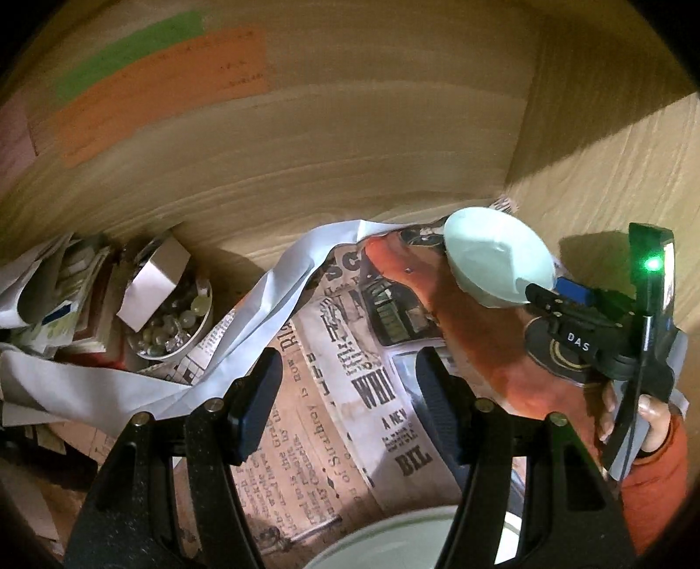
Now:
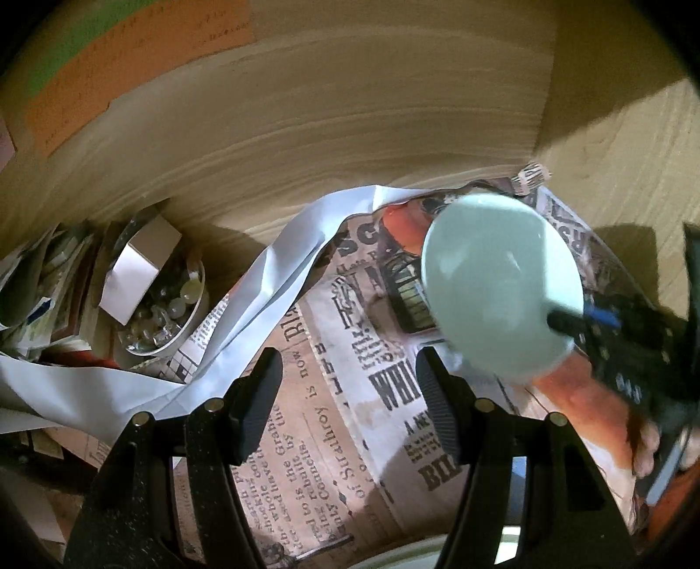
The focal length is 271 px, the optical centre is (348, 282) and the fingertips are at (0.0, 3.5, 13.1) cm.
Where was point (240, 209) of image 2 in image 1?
[244, 235]
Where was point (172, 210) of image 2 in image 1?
[183, 233]
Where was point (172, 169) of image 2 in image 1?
[187, 196]
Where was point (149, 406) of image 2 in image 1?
[156, 405]
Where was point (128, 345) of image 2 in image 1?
[139, 350]
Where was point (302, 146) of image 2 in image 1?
[301, 185]
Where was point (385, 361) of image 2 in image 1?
[365, 369]
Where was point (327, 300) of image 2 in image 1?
[317, 317]
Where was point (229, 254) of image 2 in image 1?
[231, 275]
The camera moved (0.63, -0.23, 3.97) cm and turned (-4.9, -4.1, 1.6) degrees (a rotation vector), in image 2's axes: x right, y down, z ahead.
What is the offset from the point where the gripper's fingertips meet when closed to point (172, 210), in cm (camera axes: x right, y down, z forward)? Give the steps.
In image 1: (183, 233)
Lens distortion: too large to triangulate
Depth ≈ 19.4 cm
Right of the camera ≈ -15.4 cm
Down from the camera ≈ -6.3 cm
Offset = (right, down, depth) - fingertips = (-15.4, -6.3, 19.4) - (0.0, 3.5, 13.1) = (-15.4, -9.8, 6.3) cm
Between the fingers? no
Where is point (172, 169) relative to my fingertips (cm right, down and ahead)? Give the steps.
In image 1: (187, 196)
Lens distortion: too large to triangulate
Depth ≈ 16.9 cm
Right of the camera ≈ -14.1 cm
Down from the camera ≈ -9.0 cm
Offset = (right, down, depth) - fingertips = (-14.1, -9.0, 16.9) - (0.0, 3.5, 13.1) = (-14.1, -12.5, 3.8) cm
Between the fingers? no
